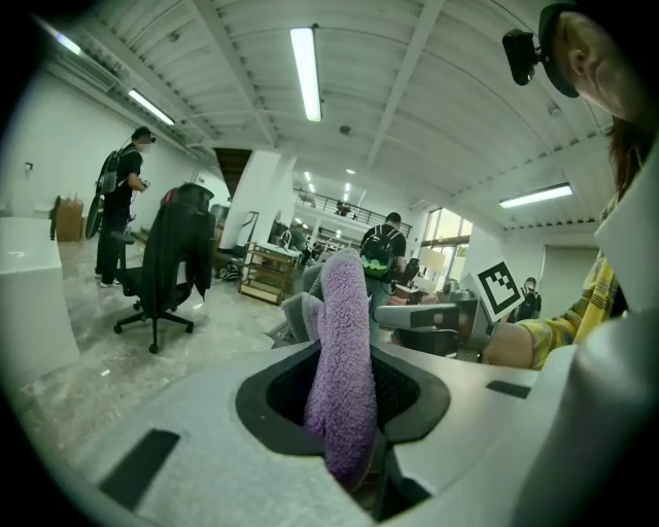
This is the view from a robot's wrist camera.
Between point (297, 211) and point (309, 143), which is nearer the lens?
point (309, 143)
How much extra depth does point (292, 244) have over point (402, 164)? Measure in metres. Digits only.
1.31
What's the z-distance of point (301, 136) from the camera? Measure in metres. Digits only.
2.45
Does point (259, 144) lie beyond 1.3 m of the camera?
yes
